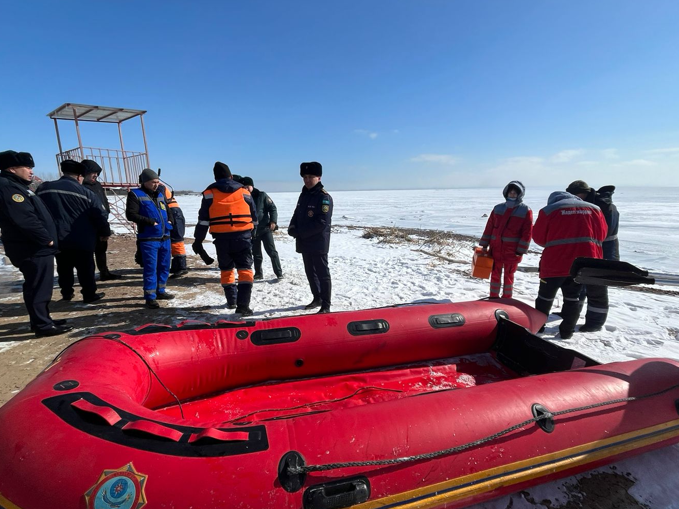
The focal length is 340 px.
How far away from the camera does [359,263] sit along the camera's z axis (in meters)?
7.32

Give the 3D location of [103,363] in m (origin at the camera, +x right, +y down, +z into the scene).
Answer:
(-1.41, 0.66, 2.08)

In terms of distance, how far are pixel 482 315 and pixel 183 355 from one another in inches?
99.3

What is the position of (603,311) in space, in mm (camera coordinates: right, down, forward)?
(2845, 623, 3605)

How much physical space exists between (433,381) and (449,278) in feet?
11.2

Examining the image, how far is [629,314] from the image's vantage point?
4.07 m

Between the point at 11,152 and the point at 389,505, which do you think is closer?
the point at 389,505

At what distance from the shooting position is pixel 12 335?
145 inches

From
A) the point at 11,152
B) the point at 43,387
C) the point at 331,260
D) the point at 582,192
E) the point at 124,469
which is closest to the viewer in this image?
the point at 124,469

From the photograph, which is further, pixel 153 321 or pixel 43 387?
pixel 153 321

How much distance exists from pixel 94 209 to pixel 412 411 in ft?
14.9

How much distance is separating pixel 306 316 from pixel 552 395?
1847mm

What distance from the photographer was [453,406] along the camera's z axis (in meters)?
1.73

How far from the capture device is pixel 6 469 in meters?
1.39

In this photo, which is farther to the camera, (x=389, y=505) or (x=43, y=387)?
(x=43, y=387)

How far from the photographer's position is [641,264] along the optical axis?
24.9 ft

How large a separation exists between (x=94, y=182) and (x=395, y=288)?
5.21 metres

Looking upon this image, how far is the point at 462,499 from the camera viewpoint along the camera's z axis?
156 cm

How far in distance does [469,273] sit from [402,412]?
16.8 ft

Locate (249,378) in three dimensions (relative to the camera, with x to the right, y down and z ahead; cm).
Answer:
(-70, 97, 268)

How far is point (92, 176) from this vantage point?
215 inches

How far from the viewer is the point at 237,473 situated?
139 centimetres

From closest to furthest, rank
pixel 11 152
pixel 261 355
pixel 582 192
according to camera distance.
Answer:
1. pixel 261 355
2. pixel 11 152
3. pixel 582 192
